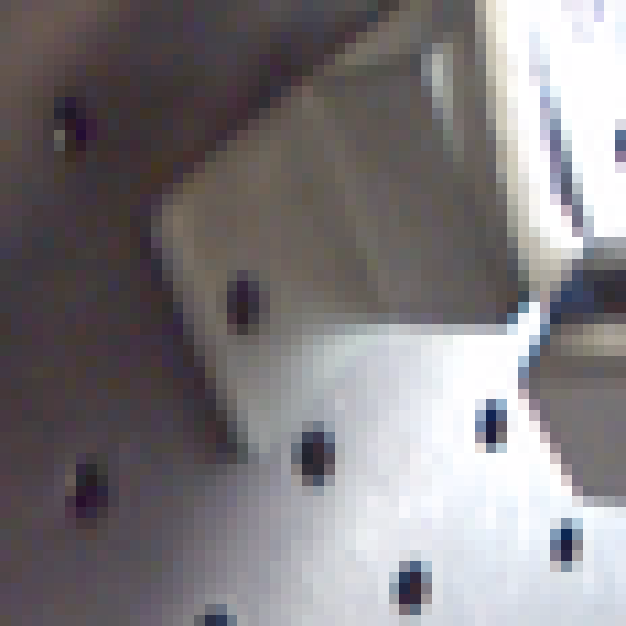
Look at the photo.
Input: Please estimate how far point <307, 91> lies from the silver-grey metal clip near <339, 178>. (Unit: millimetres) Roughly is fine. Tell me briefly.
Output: The distance of point <307, 91> from the silver-grey metal clip near <339, 178> is about 10mm.
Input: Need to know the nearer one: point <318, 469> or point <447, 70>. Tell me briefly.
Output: From the camera's viewpoint, the closer of point <318, 469> and point <447, 70> is point <447, 70>.
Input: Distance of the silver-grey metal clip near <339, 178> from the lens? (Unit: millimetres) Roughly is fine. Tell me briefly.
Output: The distance between the lens and the silver-grey metal clip near <339, 178> is 156mm.
